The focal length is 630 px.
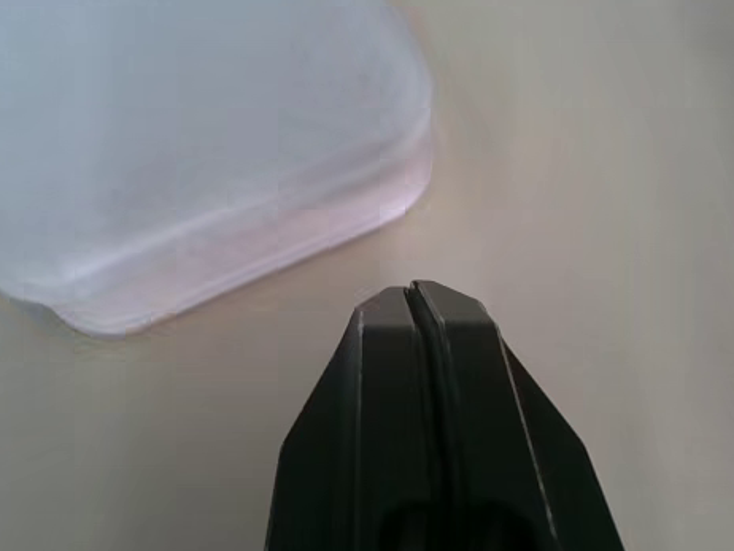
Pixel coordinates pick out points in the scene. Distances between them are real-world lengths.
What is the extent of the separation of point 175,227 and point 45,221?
0.023 metres

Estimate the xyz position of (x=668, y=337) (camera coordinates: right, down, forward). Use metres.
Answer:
(0.059, 0.012, 0.121)

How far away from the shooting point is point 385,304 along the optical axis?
0.265 feet

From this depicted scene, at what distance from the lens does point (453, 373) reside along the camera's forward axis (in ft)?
0.212

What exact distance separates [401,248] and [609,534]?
0.256 feet

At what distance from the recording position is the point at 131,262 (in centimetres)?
10.6

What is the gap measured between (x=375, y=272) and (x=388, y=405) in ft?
0.209

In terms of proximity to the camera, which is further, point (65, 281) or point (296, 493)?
point (65, 281)

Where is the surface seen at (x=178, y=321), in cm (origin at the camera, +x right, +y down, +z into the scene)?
(-3.7, 0.9, 12.3)

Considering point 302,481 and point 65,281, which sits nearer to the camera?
point 302,481

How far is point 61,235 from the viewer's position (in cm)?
10.7

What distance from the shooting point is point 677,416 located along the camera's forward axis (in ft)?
0.377

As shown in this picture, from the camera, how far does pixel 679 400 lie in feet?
0.381

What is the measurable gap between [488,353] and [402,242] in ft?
0.202

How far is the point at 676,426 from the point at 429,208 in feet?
0.205

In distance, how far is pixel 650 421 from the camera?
11.5 centimetres

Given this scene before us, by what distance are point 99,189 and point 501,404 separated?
8.1 centimetres

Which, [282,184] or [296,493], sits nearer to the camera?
[296,493]

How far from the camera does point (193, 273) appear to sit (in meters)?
0.115

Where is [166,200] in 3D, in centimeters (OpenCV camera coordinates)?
(-3.5, -1.3, 10.9)

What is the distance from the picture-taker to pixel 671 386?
117 millimetres
